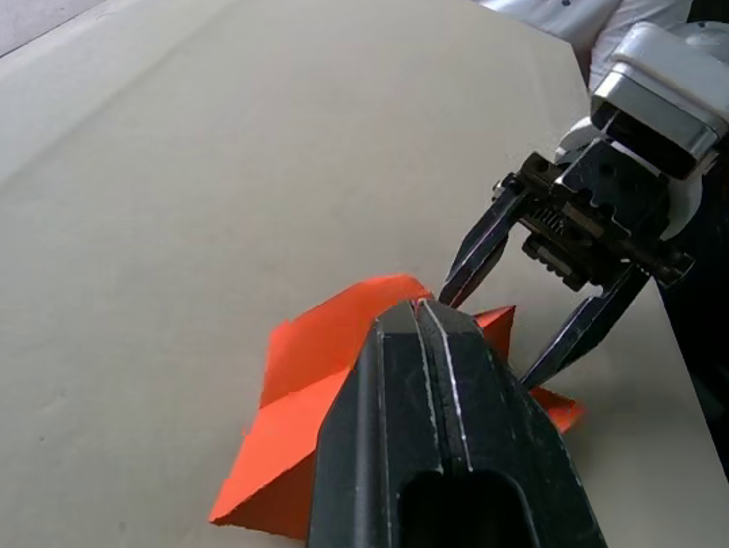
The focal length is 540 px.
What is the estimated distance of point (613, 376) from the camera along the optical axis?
0.237 metres

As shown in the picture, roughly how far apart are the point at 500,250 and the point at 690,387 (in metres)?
0.122

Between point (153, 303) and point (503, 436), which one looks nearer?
point (503, 436)

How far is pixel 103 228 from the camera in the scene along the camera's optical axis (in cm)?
21.4

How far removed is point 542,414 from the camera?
6.5 centimetres

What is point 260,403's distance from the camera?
0.183 m

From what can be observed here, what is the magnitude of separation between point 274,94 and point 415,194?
111mm

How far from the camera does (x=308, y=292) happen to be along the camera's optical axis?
0.732 feet

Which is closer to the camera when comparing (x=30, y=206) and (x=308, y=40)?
(x=30, y=206)

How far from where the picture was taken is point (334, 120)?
13.03 inches

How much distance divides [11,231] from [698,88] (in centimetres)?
23.8

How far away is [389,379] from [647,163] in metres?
0.176

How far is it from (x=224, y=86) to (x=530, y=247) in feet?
0.671

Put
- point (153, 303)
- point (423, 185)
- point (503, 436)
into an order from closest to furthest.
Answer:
1. point (503, 436)
2. point (153, 303)
3. point (423, 185)

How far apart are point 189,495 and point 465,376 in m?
0.120

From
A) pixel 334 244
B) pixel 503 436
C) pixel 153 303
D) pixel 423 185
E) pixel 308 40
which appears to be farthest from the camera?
pixel 308 40

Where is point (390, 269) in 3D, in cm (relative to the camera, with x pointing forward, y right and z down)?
(24.6, 1.2, -0.2)

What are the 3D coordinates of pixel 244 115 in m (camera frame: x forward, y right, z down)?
(0.302, -0.067, -0.088)

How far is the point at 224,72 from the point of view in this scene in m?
0.330

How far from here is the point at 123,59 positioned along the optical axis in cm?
30.5

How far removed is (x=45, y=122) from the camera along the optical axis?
0.248 m

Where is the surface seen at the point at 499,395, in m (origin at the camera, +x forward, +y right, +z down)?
(0.065, 0.016, 0.015)
